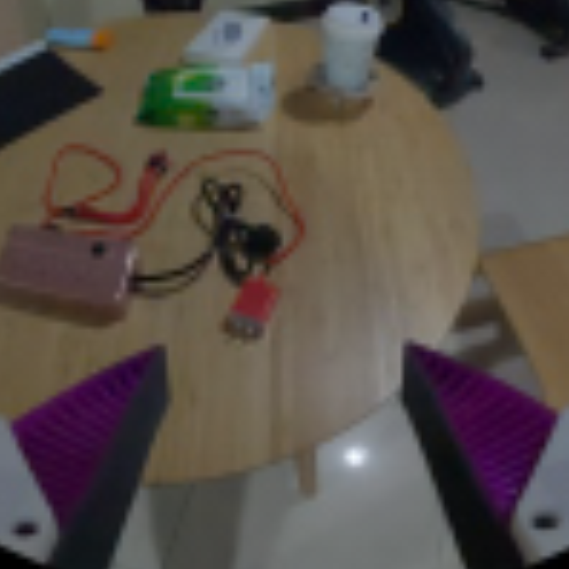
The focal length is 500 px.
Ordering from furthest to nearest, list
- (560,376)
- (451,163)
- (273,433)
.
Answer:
(560,376) > (451,163) > (273,433)

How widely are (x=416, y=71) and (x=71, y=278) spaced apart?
206.1cm

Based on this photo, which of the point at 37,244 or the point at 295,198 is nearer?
the point at 37,244

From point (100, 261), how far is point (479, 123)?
2.04 m

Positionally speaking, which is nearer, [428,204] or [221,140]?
[428,204]

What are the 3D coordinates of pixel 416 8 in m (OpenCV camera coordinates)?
(0.591, -1.180, 1.906)

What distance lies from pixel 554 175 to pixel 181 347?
6.414ft

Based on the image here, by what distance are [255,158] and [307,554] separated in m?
0.92

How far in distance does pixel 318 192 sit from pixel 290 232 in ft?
0.27

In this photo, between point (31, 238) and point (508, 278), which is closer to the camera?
point (31, 238)

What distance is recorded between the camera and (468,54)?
1.87 m

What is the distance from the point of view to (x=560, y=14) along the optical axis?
2382 mm

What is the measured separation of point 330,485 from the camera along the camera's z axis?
1.17m

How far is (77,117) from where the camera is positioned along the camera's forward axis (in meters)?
0.70

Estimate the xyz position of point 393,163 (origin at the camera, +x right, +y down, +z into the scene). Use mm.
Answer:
(155, -166, 682)

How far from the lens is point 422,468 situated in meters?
1.20

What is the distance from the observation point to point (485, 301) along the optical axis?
4.502 feet

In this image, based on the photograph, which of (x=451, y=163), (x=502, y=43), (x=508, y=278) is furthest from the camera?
(x=502, y=43)

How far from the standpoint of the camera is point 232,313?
19.90 inches

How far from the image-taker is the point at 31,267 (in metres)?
0.50

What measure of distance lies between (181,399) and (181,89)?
0.47 metres

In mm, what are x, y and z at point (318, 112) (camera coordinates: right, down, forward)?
(54, -264, 742)

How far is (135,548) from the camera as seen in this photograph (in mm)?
1039
